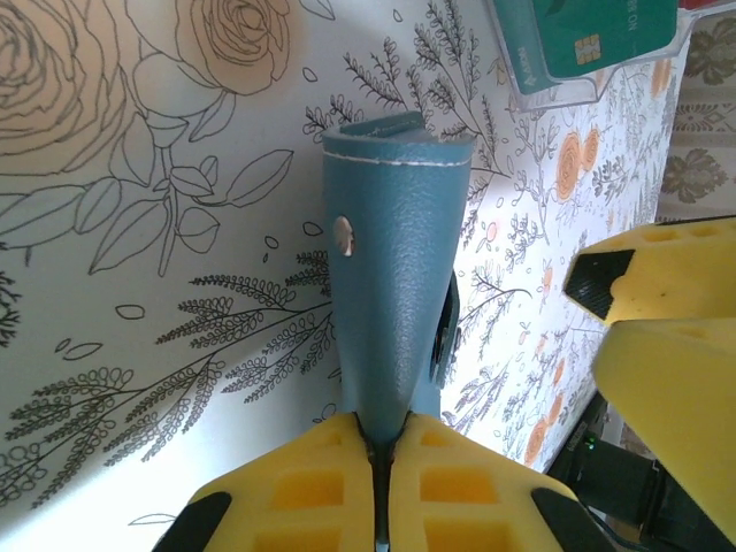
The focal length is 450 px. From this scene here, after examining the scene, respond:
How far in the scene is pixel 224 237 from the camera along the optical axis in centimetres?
9.7

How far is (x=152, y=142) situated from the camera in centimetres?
8.2

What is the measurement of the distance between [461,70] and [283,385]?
0.119 metres

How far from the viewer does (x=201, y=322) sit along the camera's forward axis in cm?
9.7

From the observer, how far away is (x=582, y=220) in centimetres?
30.3

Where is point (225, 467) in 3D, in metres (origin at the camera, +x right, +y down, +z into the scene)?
(-0.036, 0.048, 0.111)

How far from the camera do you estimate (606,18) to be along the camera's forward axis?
6.13 inches

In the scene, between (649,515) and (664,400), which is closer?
(664,400)

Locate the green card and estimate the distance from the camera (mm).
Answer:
(581, 35), 161 mm

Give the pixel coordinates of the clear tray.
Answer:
[583,90]

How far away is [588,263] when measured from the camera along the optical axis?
13.5 cm

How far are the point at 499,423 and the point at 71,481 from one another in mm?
227

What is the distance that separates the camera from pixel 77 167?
73 mm

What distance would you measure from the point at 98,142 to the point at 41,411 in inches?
1.87

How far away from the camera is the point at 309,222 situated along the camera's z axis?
115 mm

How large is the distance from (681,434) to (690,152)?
610 mm

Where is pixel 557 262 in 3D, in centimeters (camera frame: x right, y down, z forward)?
(11.6, -0.9, 28.1)

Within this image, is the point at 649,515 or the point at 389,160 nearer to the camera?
the point at 389,160

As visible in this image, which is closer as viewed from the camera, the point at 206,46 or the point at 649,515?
the point at 206,46
